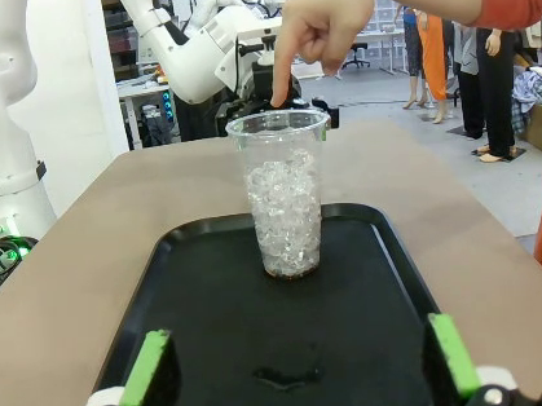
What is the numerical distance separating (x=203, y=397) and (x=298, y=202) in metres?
0.184

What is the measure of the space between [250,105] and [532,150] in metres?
3.143

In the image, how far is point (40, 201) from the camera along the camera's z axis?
83.3cm

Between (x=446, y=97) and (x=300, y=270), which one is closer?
(x=300, y=270)

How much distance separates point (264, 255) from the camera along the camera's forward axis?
1.430ft

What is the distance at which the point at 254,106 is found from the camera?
2.050 feet

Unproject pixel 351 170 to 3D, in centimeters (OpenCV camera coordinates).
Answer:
(11.6, -4.7, 67.2)

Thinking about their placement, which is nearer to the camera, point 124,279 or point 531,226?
point 124,279

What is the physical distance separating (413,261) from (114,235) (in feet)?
1.203

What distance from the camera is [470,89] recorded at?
340.5cm

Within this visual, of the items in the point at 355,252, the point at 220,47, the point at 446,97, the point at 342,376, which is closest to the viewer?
the point at 342,376

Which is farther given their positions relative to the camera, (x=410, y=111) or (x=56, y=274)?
(x=410, y=111)

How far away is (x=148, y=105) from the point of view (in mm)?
3552

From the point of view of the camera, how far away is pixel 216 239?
1.714 ft

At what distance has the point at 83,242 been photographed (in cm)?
57.9

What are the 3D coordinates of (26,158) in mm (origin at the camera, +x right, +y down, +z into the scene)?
(-457, -81, 801)

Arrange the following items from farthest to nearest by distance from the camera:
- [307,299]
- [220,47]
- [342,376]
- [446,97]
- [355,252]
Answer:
[446,97] → [220,47] → [355,252] → [307,299] → [342,376]

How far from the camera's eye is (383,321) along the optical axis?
1.137 feet

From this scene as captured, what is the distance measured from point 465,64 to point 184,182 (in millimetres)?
3223

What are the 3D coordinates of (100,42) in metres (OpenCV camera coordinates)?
(-0.727, -0.686, 1.844)

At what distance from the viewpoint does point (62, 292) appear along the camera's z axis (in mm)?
460

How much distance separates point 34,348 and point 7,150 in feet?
1.708

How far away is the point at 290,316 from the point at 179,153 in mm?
610
